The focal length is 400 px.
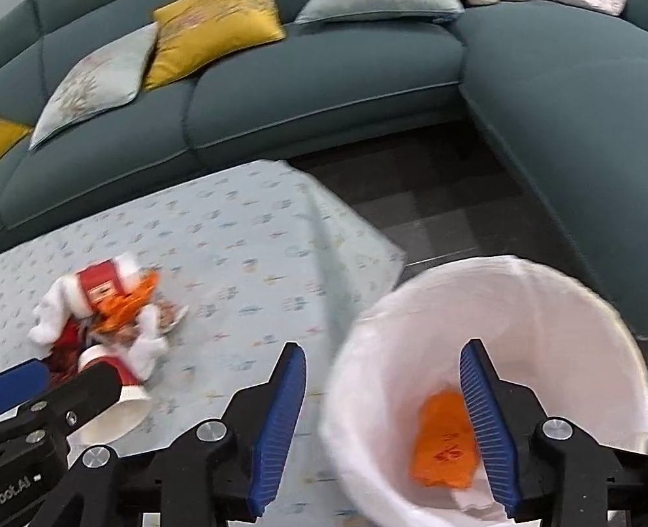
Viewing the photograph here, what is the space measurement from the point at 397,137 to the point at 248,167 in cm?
82.8

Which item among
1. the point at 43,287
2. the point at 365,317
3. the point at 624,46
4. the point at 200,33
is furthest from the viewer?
the point at 200,33

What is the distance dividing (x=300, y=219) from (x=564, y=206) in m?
0.41

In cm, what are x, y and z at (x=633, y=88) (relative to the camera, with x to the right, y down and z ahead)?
(58.2, -34.0, 55.5)

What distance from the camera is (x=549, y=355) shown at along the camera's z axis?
365mm

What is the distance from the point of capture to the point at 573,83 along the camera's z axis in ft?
2.00

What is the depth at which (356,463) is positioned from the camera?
0.24 meters

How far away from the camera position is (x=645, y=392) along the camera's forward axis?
22.7 centimetres

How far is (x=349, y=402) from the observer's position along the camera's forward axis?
279 millimetres

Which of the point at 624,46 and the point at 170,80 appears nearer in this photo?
the point at 624,46

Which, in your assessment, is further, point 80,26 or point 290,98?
point 80,26

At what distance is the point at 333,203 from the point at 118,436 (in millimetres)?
402

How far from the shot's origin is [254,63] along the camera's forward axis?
0.92 m

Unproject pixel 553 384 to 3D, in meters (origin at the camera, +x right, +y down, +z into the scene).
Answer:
(0.243, 0.134, 0.373)

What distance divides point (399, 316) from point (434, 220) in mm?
739

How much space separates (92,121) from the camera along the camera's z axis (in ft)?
3.19

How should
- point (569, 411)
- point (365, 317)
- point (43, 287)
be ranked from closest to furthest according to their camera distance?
point (365, 317)
point (569, 411)
point (43, 287)

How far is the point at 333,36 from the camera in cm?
92.3

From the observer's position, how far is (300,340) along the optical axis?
0.36 m

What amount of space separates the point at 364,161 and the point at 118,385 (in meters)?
1.15

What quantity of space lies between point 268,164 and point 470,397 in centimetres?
50.1

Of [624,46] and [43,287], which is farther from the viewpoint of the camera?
[624,46]

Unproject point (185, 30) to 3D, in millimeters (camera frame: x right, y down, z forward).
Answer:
(-423, -660, 987)
